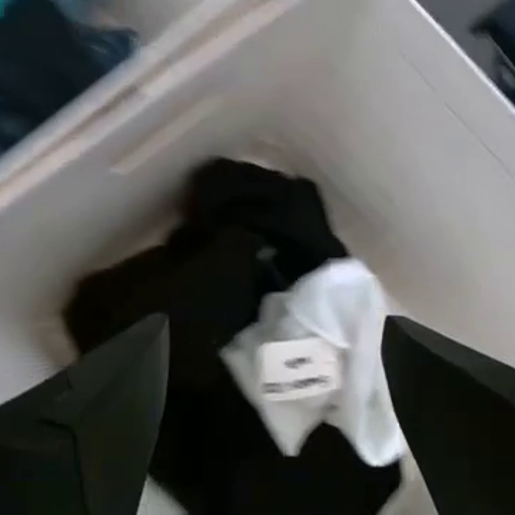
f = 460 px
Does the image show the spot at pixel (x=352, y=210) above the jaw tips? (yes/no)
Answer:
Yes.
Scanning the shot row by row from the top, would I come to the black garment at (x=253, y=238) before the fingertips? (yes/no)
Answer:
Yes.
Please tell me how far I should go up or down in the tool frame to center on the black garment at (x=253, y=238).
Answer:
It's 4.0 cm down.
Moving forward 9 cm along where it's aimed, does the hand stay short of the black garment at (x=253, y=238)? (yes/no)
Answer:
Yes
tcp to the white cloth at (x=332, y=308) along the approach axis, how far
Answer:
Something like 15.6 cm.
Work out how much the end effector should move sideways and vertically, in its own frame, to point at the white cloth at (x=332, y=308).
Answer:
It's 4.5 cm right and 7.1 cm down.
